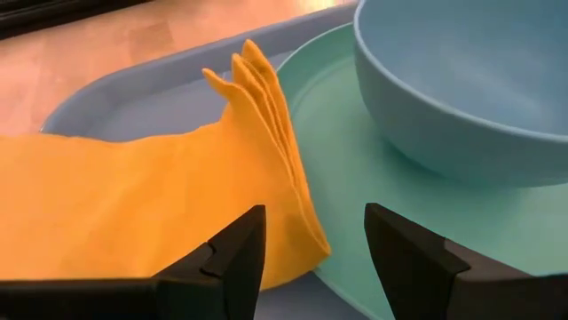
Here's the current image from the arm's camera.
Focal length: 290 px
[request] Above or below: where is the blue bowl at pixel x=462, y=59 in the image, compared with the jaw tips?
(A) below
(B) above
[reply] B
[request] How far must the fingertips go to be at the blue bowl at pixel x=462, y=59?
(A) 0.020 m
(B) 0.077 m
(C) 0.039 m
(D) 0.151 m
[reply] D
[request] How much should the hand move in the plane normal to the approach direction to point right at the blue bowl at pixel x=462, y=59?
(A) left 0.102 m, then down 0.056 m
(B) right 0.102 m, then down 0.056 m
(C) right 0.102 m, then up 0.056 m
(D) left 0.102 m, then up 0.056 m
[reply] C
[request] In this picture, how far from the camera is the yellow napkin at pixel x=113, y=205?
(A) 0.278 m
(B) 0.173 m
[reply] B
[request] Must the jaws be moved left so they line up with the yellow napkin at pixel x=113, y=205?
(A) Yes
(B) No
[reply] A
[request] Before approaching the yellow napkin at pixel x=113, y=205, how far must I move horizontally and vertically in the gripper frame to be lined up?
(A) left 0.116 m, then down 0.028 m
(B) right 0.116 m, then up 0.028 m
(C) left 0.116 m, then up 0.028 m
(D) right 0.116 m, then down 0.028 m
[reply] A
